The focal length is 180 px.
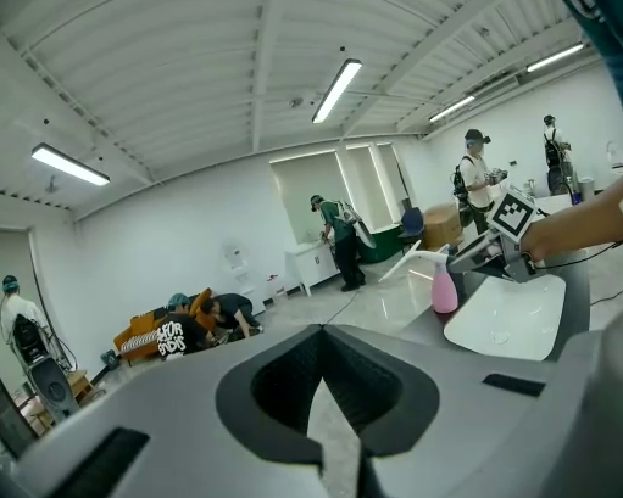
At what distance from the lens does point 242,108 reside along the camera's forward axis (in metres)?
1.935

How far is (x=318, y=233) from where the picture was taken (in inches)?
142.98

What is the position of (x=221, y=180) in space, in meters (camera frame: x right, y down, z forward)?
(-1.594, -1.168, 2.938)

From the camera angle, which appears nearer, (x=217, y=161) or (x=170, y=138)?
(x=170, y=138)

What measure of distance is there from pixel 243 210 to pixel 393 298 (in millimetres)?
2728

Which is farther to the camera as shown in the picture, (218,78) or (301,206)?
(301,206)

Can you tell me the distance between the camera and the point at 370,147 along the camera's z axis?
158.51 inches

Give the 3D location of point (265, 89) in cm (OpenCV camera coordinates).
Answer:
(-52.3, -166.5, 151.6)

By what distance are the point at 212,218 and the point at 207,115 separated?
5.344 feet

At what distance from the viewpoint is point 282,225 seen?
334.2cm

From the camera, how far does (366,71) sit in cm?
173.4

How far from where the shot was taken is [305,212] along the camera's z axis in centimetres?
352.6

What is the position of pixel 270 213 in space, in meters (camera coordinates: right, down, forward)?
(-0.755, -0.633, 3.258)

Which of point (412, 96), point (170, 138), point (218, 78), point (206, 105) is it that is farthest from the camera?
point (412, 96)

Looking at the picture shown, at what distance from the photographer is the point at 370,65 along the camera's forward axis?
1.610m

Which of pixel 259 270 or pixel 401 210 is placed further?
pixel 401 210

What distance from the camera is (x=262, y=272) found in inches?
126.81

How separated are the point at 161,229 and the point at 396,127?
5.485 meters

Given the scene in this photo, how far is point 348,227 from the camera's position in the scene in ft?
8.384

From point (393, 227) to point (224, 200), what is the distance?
321.3 cm

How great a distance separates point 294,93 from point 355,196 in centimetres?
251.0

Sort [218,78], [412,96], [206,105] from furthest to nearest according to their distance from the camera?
1. [412,96]
2. [206,105]
3. [218,78]

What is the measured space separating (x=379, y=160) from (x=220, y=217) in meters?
3.799
